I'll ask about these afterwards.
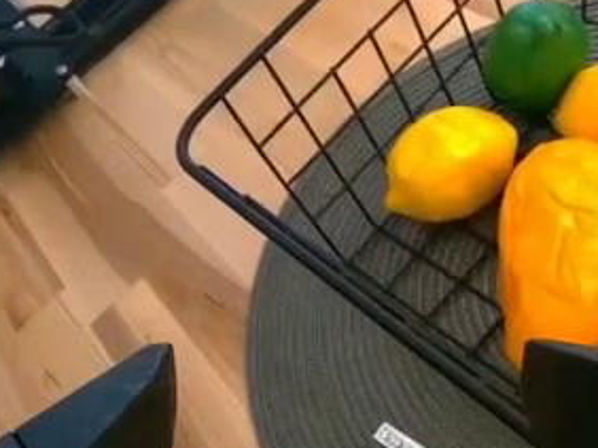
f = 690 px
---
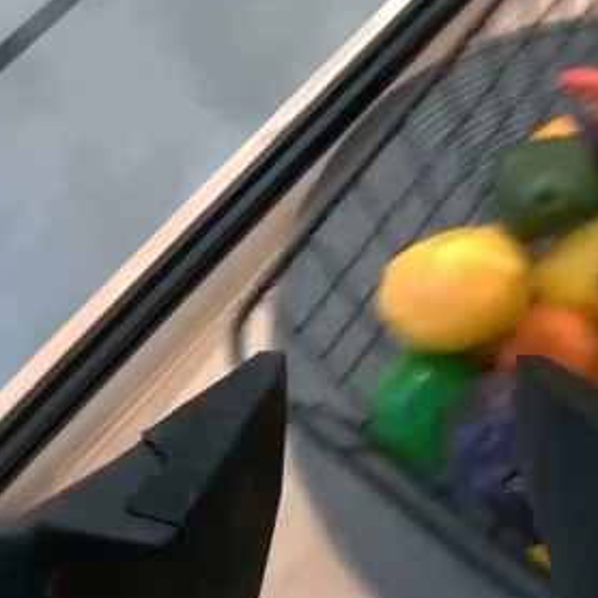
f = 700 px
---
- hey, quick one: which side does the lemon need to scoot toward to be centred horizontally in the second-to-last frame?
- Left.
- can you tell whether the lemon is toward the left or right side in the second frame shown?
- Right.
